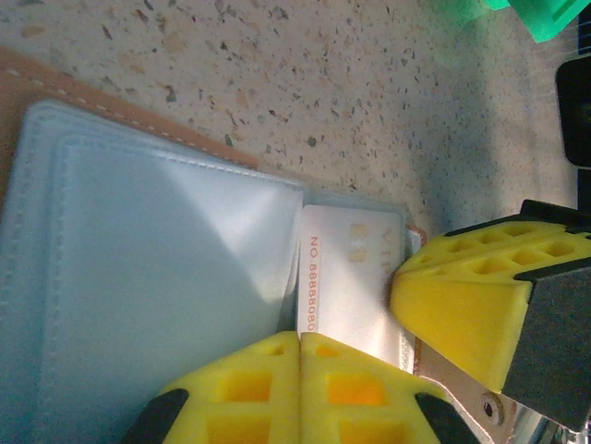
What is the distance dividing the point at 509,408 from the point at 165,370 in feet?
0.358

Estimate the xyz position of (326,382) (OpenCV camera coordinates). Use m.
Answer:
(0.006, 0.030, 0.067)

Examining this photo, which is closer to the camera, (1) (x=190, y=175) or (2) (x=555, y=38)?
(1) (x=190, y=175)

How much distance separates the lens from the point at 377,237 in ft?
0.396

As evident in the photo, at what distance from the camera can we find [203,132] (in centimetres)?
8.4

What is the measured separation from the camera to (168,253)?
0.072m

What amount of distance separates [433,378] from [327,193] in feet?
0.289

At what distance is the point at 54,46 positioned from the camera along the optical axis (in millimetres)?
63

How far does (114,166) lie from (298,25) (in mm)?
72

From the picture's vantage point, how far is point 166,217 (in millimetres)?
72

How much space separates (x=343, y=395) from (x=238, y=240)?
0.040 meters

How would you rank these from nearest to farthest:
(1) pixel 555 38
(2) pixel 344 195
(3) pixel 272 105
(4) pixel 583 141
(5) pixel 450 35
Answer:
(3) pixel 272 105 < (2) pixel 344 195 < (4) pixel 583 141 < (5) pixel 450 35 < (1) pixel 555 38

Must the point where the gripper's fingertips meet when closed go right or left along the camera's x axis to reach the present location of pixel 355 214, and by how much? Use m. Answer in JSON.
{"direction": "right", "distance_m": 0.018}

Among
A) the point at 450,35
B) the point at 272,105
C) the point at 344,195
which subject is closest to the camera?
the point at 272,105

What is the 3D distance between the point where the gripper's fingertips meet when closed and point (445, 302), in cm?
4.9

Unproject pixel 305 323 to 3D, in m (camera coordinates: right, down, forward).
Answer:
(0.003, 0.027, 0.097)

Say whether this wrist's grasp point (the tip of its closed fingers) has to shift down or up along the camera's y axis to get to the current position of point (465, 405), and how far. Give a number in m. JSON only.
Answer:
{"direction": "down", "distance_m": 0.034}

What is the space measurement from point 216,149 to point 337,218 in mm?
41

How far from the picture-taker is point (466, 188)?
0.662 ft

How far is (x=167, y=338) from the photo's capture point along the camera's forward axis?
0.237ft

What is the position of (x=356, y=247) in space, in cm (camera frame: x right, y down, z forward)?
(1.9, 0.8, 11.3)

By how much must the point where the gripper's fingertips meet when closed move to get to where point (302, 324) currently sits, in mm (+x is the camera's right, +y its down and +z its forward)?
(1, -7, 3)

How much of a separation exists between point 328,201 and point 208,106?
4.9 cm

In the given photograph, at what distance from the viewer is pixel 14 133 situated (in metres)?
0.059

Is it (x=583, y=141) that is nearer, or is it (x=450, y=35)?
(x=583, y=141)

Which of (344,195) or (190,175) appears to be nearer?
(190,175)

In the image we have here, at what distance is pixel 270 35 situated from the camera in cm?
9.8
